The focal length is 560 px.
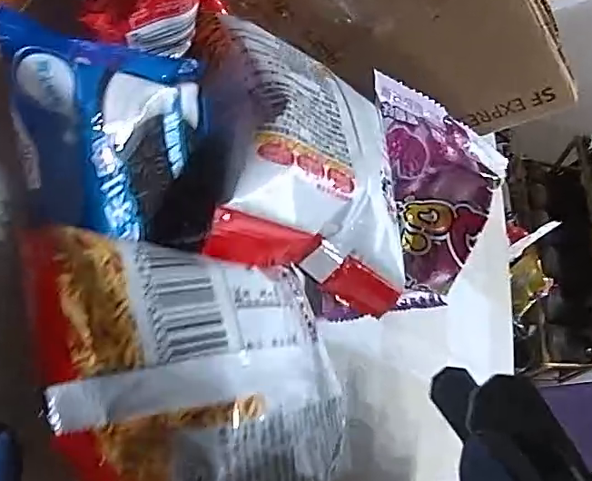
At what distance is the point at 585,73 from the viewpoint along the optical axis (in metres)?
2.09

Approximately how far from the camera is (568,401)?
140.0 cm

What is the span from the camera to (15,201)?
0.12m

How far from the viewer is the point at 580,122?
2.03 metres

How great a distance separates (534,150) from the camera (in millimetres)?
2118

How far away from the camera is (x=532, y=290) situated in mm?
1063

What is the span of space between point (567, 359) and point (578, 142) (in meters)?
0.71

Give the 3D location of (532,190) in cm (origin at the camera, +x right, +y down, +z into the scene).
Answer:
(78.9, -17.5, 174.3)

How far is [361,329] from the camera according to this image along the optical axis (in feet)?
0.79

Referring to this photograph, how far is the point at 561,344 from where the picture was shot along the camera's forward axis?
4.923 ft

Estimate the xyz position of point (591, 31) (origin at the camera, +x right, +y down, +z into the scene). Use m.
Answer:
(1.342, -0.952, 2.141)

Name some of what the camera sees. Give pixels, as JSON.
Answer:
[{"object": "noodle packet", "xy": [194, 412]}]
